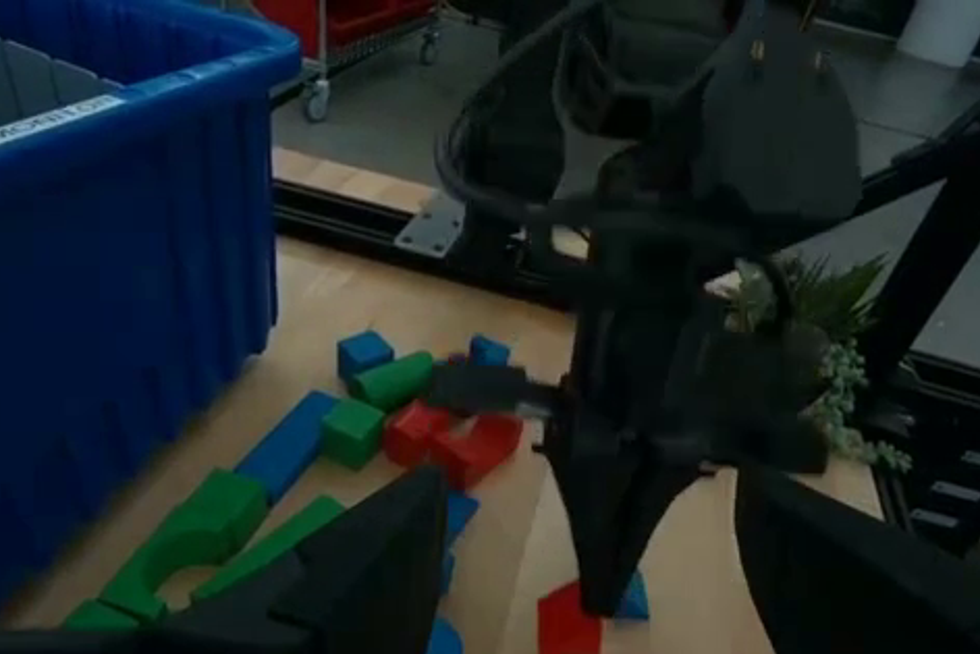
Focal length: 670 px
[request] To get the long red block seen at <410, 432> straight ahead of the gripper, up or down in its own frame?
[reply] down
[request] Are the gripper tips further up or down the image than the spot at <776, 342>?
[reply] down
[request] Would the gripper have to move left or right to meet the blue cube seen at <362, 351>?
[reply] left
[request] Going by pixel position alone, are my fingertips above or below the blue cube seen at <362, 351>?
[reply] below
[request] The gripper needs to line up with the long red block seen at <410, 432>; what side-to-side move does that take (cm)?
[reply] 9.2 cm left
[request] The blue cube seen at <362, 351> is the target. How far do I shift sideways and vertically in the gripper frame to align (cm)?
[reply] 13.5 cm left, 8.9 cm down
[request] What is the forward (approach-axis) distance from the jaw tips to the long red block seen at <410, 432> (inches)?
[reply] 11.7 in
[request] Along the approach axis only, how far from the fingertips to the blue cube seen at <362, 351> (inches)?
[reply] 14.1 in
